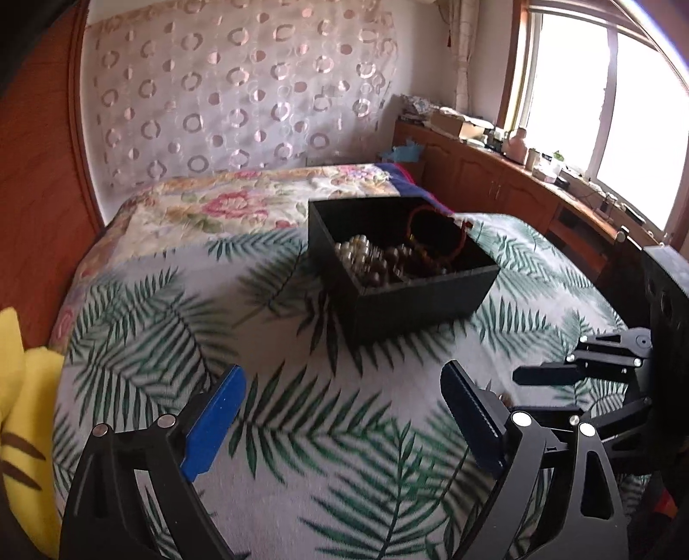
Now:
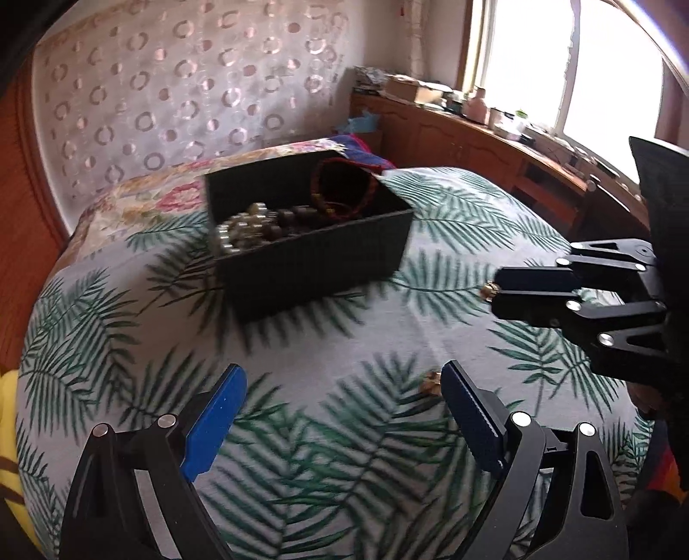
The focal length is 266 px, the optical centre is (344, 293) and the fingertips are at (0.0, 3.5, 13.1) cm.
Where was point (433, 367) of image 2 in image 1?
[502, 393]
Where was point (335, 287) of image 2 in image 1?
[430, 322]
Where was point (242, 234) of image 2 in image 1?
[356, 267]
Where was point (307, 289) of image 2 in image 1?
[411, 323]
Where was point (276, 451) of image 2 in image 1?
[390, 457]
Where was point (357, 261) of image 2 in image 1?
[454, 304]
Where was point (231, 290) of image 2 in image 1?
[351, 319]
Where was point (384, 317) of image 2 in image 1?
[466, 351]
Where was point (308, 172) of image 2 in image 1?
[404, 216]
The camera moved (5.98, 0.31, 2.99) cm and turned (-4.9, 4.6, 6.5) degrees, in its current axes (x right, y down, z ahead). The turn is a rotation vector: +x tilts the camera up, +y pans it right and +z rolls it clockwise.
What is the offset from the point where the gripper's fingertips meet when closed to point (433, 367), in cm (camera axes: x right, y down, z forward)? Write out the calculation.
Same point in image 1: (502, 393)
Lens distortion: too large to triangulate
Estimated depth ≈ 15.1 cm
Right of the camera ≈ 5.4 cm
Down from the camera ≈ 4.5 cm
Offset = (right, down, depth) - fingertips = (5.4, 4.5, 15.1) - (0.0, 3.5, 13.1) = (5.4, 1.0, 2.0) cm
Is that point where the fingertips would close? no
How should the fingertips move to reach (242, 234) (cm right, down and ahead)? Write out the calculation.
Same point in image 1: (356, 267)
Lens distortion: too large to triangulate
Estimated depth ≈ 18.5 cm
Right of the camera ≈ -7.6 cm
Down from the camera ≈ -4.4 cm
Offset = (right, down, depth) - fingertips = (-7.6, -4.4, 18.5) - (0.0, 3.5, 13.1) = (-7.6, -7.9, 5.4) cm
Is that point where the fingertips would close? no
